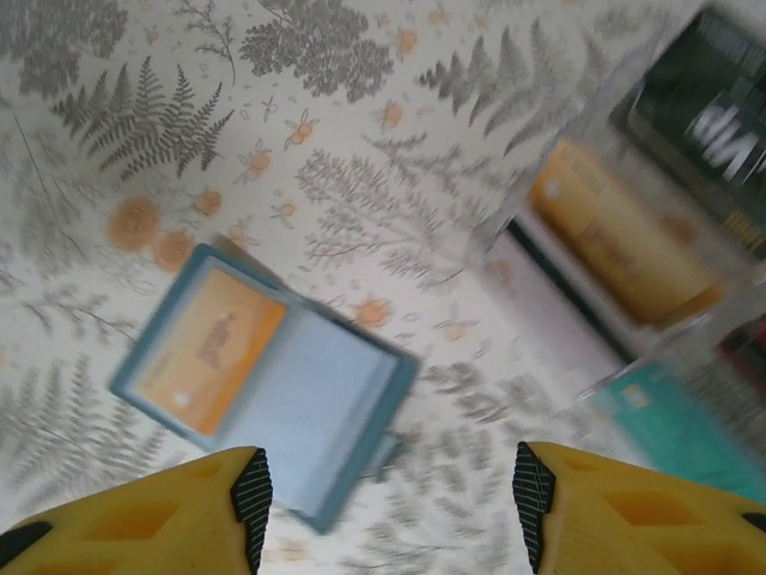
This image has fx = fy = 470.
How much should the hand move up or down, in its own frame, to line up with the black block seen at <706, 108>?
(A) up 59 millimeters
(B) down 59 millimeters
A
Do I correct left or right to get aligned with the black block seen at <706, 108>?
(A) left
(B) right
B
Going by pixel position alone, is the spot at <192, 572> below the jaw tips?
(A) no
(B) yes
B
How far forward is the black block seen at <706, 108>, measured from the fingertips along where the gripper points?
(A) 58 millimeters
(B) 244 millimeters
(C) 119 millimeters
C
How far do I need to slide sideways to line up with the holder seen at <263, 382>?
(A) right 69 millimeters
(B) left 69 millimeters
B
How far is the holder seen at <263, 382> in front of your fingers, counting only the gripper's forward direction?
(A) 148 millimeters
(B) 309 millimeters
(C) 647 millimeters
A
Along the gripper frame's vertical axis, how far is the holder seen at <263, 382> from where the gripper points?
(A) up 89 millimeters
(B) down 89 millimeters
B
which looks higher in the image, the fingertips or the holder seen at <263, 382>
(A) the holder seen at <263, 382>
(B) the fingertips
A
